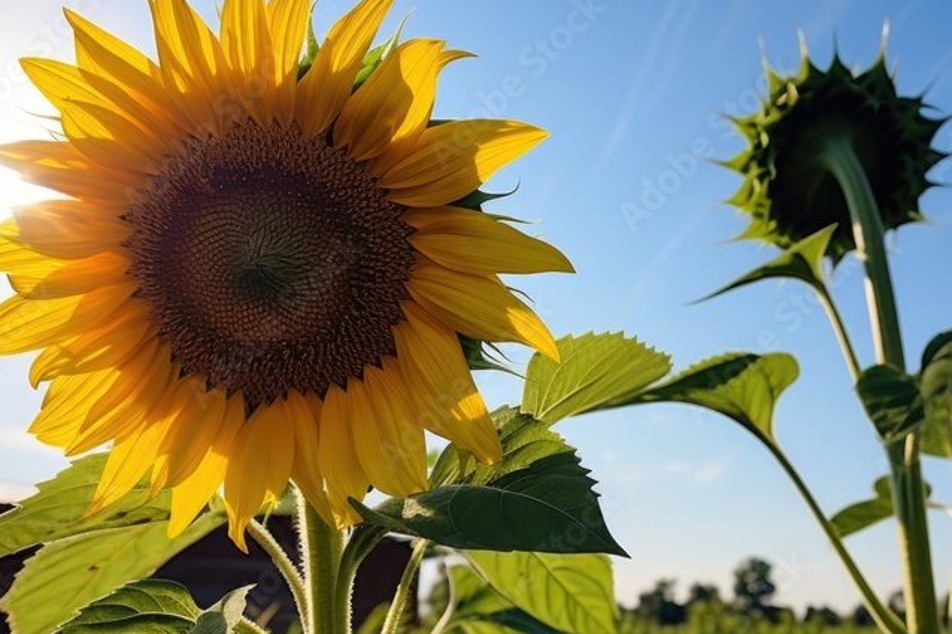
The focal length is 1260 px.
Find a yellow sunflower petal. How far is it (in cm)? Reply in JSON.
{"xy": [248, 35], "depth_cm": 50.2}
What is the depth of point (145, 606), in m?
0.488
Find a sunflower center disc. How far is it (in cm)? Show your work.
Location: (272, 263)
Edges: (158, 173), (391, 355)
Apparent size = sqrt((391 - 158)^2 + (355 - 173)^2) = 296 px
Physical size ≈ 12.7 cm
Depth = focal length * physical size / apparent size = 1260 * 12.7 / 296 = 54.1 cm
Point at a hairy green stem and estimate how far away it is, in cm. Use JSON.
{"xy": [846, 557], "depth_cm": 62.1}
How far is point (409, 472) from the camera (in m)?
0.512
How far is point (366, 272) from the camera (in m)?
0.545
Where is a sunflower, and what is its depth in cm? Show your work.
Location: (258, 255)
Edges: (66, 14), (491, 461)
Apparent size = sqrt((491 - 66)^2 + (461 - 14)^2) = 617 px
Physical size ≈ 25.7 cm
Depth = focal length * physical size / apparent size = 1260 * 25.7 / 617 = 52.5 cm
